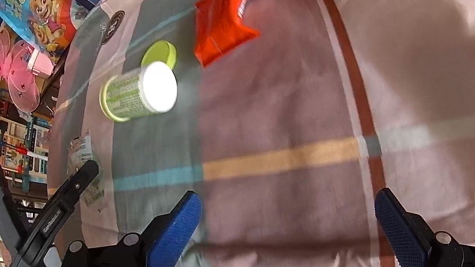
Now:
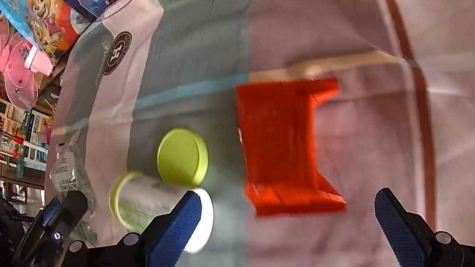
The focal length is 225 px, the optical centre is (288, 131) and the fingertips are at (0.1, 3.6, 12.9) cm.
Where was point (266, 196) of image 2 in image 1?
[206, 46]
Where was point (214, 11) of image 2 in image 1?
out of view
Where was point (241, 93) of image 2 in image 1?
[198, 5]
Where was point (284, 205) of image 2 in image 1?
[219, 50]
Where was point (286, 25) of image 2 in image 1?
out of view
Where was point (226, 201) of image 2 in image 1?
[187, 80]
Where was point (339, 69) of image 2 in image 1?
out of view
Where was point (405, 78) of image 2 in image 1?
out of view
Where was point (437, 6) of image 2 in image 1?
out of view
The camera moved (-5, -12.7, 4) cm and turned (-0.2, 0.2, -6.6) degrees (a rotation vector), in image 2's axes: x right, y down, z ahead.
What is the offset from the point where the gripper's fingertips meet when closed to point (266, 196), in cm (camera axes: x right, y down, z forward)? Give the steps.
In image 1: (206, 46)
Lens distortion: too large to triangulate
Estimated depth ≈ 14.2 cm
Right of the camera = (x - centre x) * depth / focal length = (266 - 288) * 14.2 / 225 = -1.4 cm
Down from the camera = (y - centre y) * depth / focal length = (196 - 131) * 14.2 / 225 = 4.1 cm
From the fingertips = (right, down, depth) - fingertips = (-1.4, 4.1, 14.2) - (0.1, 3.6, 12.9) = (-1.5, 0.5, 1.3) cm
If I closed now, would that point be between the fingertips? maybe
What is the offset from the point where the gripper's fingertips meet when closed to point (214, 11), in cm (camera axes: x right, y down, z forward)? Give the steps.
In image 1: out of view, so can't triangulate
Estimated depth ≈ 23.3 cm
Right of the camera ≈ -8.9 cm
Down from the camera ≈ -14.4 cm
From the fingertips = (right, down, depth) - fingertips = (-8.9, -14.4, 23.3) - (0.1, 3.6, 12.9) = (-9.0, -18.0, 10.4) cm
If I closed now, would that point be between the fingertips? no
